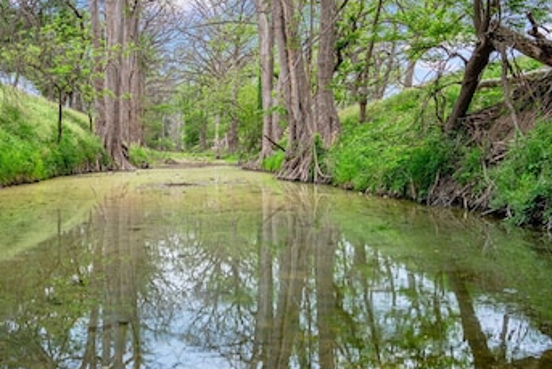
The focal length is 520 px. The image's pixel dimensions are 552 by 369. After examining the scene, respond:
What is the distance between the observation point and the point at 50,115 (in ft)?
41.4

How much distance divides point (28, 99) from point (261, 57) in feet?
26.6

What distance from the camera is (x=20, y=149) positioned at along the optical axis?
916 cm

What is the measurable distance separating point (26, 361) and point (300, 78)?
33.2 ft

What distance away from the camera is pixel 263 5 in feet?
56.5

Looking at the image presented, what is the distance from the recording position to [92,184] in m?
9.07

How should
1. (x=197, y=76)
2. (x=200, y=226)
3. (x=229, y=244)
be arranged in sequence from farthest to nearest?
(x=197, y=76), (x=200, y=226), (x=229, y=244)

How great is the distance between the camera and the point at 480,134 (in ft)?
22.3

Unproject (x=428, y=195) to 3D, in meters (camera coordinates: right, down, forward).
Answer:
(1.85, 0.12, 6.81)

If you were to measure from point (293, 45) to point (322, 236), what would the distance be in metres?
7.66

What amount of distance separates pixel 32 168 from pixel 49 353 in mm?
8658

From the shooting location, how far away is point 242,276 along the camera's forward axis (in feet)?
9.61

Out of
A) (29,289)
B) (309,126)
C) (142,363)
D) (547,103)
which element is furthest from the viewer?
(309,126)

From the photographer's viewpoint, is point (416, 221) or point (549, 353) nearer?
point (549, 353)

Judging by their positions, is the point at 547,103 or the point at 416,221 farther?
the point at 547,103

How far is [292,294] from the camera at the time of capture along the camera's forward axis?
259cm

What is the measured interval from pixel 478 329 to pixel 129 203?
4.83m

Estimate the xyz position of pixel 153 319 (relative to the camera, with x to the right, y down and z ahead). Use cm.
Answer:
(-52, 57, 216)

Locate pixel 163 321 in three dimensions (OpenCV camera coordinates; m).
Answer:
(-0.48, 0.57, 2.16)

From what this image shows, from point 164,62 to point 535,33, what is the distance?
77.8ft

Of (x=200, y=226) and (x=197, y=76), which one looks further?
(x=197, y=76)

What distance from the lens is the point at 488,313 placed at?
7.87 feet

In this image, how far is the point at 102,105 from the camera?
589 inches
